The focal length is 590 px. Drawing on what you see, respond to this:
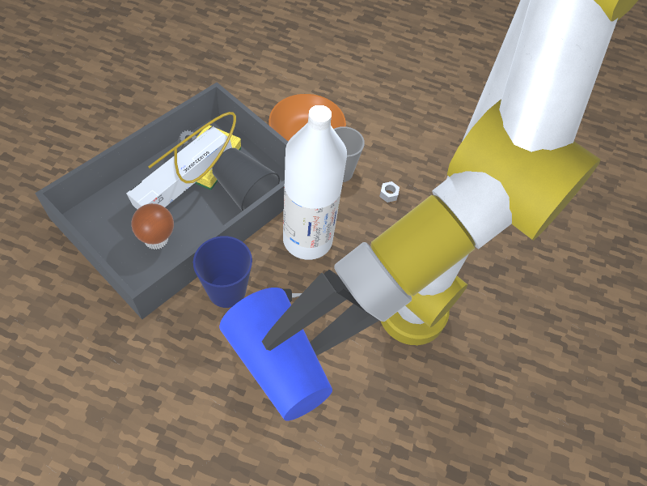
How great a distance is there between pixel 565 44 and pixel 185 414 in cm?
70.2

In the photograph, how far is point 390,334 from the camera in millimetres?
952

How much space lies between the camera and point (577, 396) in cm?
93.0

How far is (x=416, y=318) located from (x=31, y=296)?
61.2 centimetres

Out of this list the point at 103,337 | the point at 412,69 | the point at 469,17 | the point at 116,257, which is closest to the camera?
the point at 103,337

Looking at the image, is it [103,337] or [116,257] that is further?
[116,257]

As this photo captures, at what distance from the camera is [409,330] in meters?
0.929

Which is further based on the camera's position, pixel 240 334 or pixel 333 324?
pixel 333 324

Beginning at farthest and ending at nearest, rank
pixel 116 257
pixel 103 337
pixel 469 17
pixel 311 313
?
pixel 469 17 > pixel 116 257 > pixel 103 337 > pixel 311 313

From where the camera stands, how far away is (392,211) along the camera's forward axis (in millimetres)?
1086

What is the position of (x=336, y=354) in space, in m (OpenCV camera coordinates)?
(0.021, 0.175, 0.936)

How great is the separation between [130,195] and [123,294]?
174 mm

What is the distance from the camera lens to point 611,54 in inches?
53.37

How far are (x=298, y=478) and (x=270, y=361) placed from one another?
403 mm

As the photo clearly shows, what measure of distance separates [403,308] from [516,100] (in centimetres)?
50.1

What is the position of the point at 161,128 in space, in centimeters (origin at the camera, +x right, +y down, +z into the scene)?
(-29.3, -20.7, 107.3)

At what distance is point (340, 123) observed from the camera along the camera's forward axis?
1.153m

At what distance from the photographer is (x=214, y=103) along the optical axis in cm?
114.0

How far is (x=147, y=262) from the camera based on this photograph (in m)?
0.991

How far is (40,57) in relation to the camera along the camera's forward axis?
121.8cm

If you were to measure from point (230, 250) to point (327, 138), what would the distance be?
0.257 m

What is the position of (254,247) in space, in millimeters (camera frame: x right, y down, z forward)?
(-119, 8, 1025)
